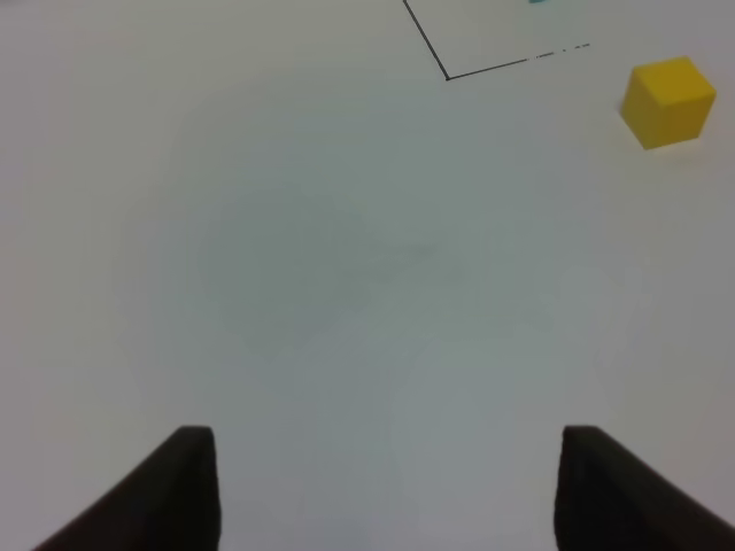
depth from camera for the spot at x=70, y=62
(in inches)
21.6 inches
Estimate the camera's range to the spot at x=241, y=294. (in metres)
0.423 metres
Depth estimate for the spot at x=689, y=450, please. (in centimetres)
36.2 centimetres
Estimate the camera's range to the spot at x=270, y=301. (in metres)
0.419 metres
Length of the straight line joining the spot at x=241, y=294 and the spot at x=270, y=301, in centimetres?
1.9 centimetres
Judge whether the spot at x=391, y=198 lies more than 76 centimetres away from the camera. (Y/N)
N
